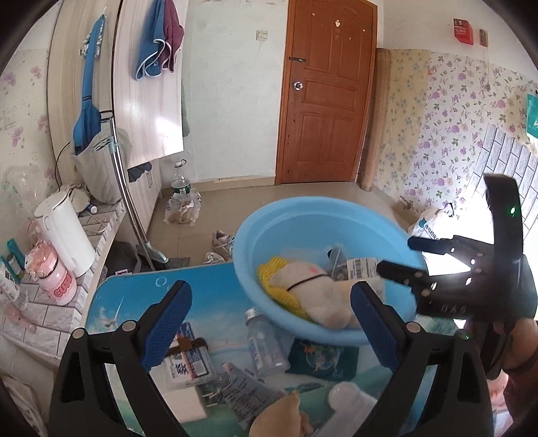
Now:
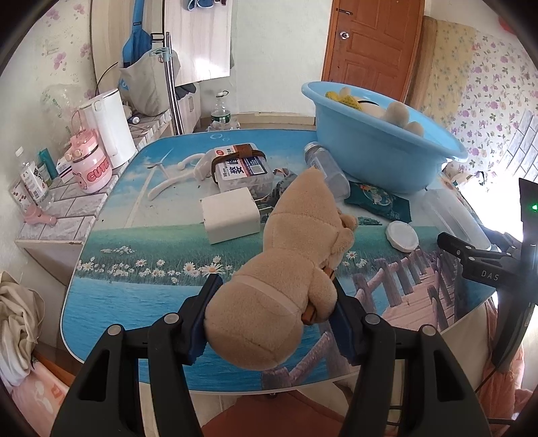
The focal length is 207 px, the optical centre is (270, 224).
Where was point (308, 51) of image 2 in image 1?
[263, 108]
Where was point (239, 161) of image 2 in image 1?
[182, 356]
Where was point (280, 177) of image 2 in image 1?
[220, 372]
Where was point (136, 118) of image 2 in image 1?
[94, 208]
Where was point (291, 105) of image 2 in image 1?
[250, 168]
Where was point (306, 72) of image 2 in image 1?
[261, 131]
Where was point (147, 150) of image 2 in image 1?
[101, 295]
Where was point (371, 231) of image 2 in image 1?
[312, 396]
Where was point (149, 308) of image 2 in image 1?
out of view
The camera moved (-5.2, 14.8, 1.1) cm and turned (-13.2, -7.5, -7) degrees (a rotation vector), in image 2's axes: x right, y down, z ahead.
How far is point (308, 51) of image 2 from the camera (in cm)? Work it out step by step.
In image 1: (263, 108)
Lens distortion: too large to triangulate
Depth by eye ≈ 114.7 cm
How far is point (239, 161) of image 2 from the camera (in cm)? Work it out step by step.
In image 1: (182, 356)
Lens distortion: too large to triangulate
Depth by eye ≈ 20.4 cm
